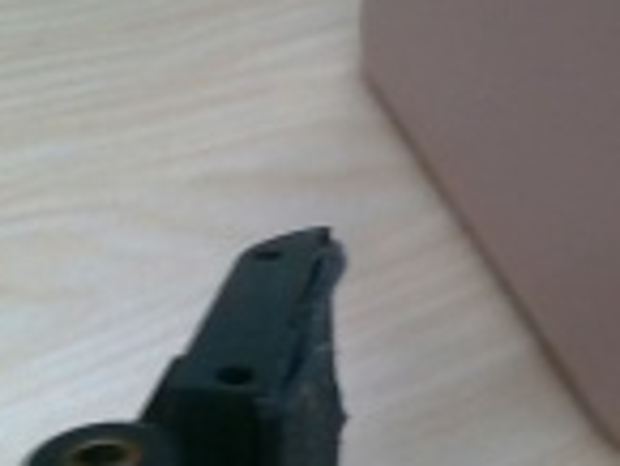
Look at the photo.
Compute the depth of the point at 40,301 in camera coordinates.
20.0 cm
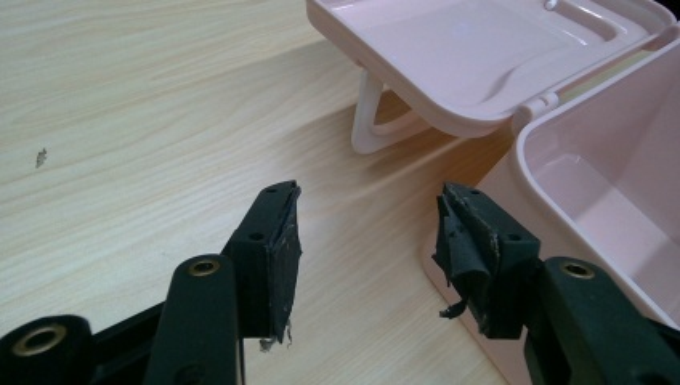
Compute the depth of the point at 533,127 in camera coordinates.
14.8 cm
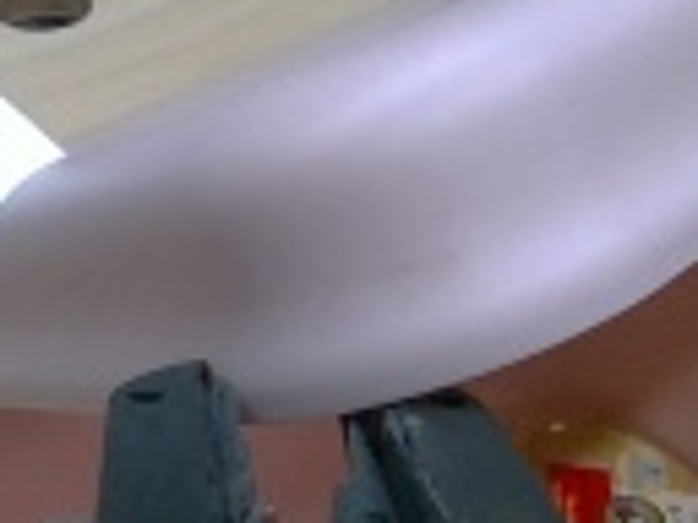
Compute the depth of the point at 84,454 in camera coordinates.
25.4 cm
